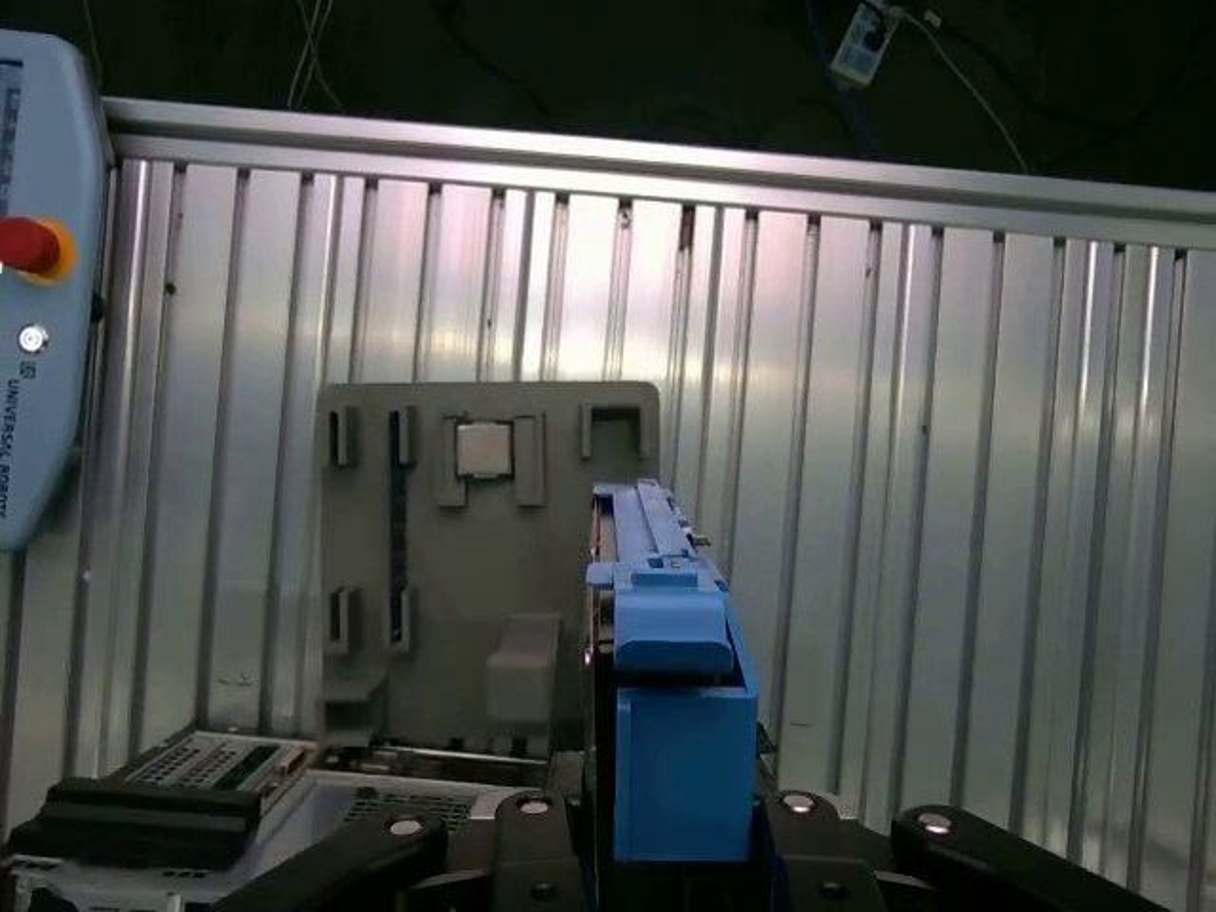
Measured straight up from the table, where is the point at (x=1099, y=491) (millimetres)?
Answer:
0 millimetres.
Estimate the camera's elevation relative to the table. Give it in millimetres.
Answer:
474 millimetres.
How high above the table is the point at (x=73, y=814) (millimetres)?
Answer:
147 millimetres.
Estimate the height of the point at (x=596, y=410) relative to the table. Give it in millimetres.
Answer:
20 millimetres.
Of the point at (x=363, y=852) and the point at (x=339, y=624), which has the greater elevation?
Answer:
The point at (x=363, y=852).
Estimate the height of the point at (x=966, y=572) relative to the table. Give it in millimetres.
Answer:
0 millimetres.
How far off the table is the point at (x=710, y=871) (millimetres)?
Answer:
362 millimetres.
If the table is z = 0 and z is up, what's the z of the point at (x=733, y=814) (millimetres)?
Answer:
363 millimetres.
